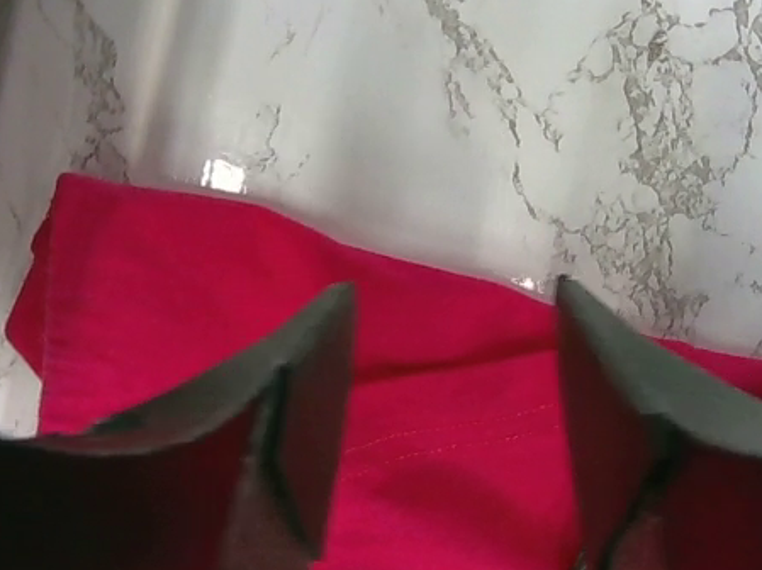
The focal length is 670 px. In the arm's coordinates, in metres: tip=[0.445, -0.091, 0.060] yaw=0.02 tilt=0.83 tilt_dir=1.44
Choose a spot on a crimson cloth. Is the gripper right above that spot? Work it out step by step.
Crimson cloth: pixel (450, 484)
Where the gripper would land: (431, 274)
Error right in the image ≈ 0.005 m
Error up in the image ≈ -0.060 m
Image right, in the arm's axes = (cos(yaw), sin(yaw)) = (cos(0.02), sin(0.02)) = (1.000, 0.020)
Image up, in the arm's axes = (-sin(yaw), cos(yaw)) = (-0.020, 1.000)
Move = error right · image right + error up · image up = 0.005 · (1.000, 0.020) + (-0.060) · (-0.020, 1.000) = (0.006, -0.060) m
Target = tip + move = (0.445, -0.091) + (0.006, -0.060) = (0.451, -0.151) m
Length of the move = √(0.006² + (-0.060)²) = 0.060 m
Lined up (within 0.02 m)? 0.060 ≥ 0.02, so no
